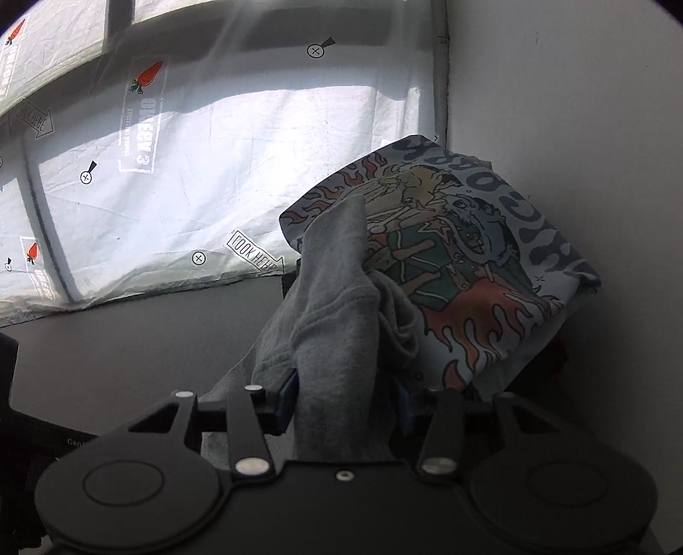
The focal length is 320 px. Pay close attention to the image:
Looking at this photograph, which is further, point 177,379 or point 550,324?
point 177,379

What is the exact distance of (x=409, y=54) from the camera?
0.452m

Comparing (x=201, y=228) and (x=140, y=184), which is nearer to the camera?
(x=140, y=184)

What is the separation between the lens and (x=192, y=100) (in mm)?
423

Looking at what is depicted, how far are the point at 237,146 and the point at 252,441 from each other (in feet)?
1.838

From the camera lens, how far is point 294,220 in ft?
1.091

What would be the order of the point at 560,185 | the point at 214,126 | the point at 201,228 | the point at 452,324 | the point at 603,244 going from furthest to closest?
the point at 201,228
the point at 214,126
the point at 560,185
the point at 603,244
the point at 452,324

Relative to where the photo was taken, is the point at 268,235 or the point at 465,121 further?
the point at 268,235

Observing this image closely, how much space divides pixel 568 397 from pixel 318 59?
0.647 m

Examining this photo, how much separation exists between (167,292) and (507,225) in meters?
0.637

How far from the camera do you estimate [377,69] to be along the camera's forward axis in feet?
1.520

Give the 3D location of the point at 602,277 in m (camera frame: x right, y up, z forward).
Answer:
(0.271, 0.021, 0.261)

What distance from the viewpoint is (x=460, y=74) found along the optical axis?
0.450 metres

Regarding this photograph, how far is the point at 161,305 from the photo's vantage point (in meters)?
0.564

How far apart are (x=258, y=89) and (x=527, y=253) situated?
490 millimetres

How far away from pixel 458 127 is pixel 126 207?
2.160 feet

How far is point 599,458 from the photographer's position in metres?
0.047

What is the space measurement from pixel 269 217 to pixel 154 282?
0.960ft

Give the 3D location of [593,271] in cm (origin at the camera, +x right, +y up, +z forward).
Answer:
(21.2, 2.3, 21.6)

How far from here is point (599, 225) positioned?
0.258 metres

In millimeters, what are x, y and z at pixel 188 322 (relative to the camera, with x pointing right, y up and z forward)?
(-288, -45, 520)

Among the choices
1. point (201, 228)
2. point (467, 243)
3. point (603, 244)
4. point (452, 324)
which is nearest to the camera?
point (452, 324)

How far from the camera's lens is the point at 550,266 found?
22.3cm
